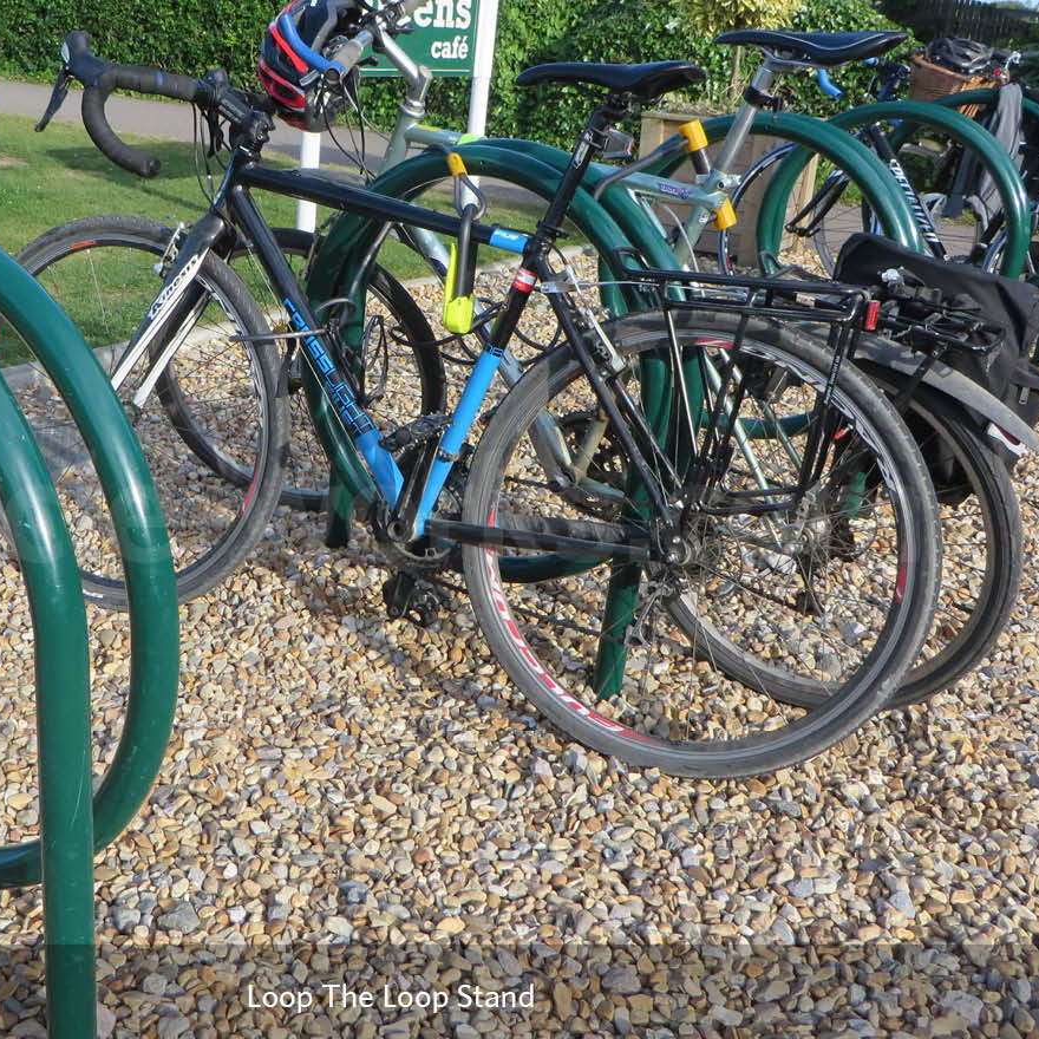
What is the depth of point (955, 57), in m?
6.32
